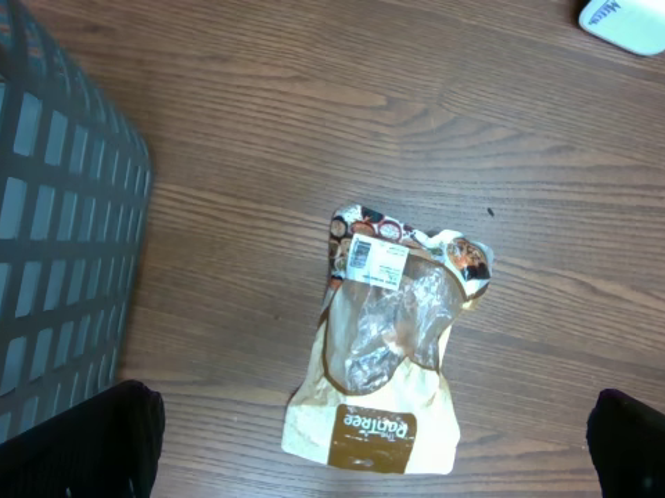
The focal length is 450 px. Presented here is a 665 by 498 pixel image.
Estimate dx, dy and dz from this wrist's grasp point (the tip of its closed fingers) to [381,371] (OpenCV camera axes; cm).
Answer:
(3.4, 6.8, 27.7)

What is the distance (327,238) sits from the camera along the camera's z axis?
40.6 cm

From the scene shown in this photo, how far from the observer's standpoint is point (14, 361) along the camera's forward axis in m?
0.227

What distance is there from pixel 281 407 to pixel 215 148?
237 millimetres

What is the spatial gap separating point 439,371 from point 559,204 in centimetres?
19.3

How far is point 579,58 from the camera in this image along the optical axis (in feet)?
1.343

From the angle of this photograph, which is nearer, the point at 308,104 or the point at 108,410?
the point at 108,410

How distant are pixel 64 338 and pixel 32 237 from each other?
0.082 metres

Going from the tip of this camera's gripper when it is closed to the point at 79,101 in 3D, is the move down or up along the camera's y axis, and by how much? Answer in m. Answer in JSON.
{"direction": "up", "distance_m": 0.111}

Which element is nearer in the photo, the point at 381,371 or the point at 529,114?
the point at 381,371

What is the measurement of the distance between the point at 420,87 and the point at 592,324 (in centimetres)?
27.6

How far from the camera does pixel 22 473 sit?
66 mm

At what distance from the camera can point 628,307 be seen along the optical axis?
406 millimetres

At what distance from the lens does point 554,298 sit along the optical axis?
40.6cm

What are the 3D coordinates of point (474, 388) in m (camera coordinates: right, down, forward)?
(0.131, 0.129, 0.405)

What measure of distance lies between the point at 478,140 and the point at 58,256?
338 millimetres

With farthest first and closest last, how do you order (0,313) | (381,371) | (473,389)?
(473,389) → (381,371) → (0,313)

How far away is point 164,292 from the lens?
40.5 cm

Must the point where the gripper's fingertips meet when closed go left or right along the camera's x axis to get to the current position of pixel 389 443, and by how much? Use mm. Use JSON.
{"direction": "right", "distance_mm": 41}

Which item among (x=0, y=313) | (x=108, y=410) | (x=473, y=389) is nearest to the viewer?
(x=108, y=410)

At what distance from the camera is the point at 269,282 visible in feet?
1.330

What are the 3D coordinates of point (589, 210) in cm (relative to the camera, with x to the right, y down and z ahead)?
(24.5, -3.6, 40.7)

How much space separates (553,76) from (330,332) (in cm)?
31.7

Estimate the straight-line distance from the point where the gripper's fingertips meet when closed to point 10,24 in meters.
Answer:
0.201

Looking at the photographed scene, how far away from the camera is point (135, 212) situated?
371 millimetres

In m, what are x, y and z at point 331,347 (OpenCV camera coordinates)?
(0.000, 0.085, 0.387)

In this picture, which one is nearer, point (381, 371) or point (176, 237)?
point (381, 371)
